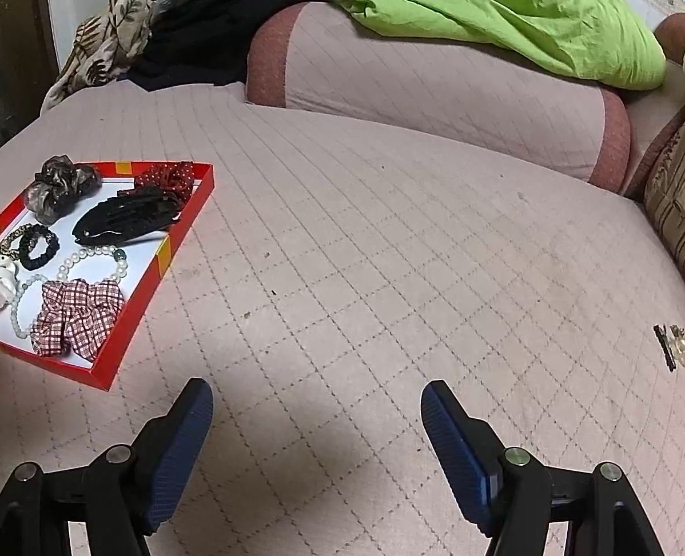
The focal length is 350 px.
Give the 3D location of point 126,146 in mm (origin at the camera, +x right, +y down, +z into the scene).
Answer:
(-327, -207, 438)

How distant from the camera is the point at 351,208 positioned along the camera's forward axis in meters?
0.374

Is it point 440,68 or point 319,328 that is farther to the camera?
point 440,68

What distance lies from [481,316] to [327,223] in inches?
6.86

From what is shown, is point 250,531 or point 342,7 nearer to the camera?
point 250,531

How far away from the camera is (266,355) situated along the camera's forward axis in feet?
0.783

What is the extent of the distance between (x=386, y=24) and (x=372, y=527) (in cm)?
65.5

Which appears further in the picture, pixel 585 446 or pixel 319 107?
pixel 319 107

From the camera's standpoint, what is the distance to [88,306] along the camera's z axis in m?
0.206

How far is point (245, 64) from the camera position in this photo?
0.623 metres

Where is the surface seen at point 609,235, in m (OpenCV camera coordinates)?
(0.410, -0.069, 0.419)

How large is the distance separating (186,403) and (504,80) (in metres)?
0.664

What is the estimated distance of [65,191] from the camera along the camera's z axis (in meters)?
0.287

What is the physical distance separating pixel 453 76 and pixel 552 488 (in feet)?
2.065

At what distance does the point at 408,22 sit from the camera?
0.469m

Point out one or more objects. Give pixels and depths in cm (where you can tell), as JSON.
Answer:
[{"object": "green blanket", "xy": [494, 11]}, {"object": "pink bolster", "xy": [437, 90], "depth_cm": 53.8}, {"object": "bed", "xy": [379, 251], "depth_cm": 33.3}, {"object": "small hair clip", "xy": [672, 346]}]

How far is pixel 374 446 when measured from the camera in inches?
7.96

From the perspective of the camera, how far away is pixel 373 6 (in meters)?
0.460
